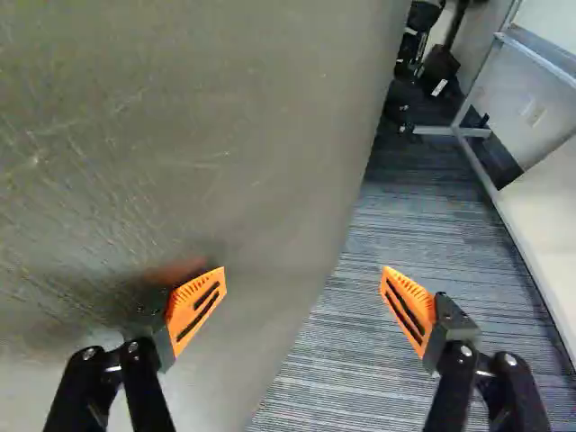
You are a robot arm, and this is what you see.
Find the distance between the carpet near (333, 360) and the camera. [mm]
810 millimetres.
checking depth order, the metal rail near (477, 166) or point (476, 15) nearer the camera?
The metal rail near (477, 166) is the nearer one.
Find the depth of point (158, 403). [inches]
The depth is 3.2 inches.
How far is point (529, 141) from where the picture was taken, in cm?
Approximately 122.0 centimetres.
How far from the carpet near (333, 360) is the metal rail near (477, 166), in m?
Looks like 1.365 metres.
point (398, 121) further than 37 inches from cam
Yes.
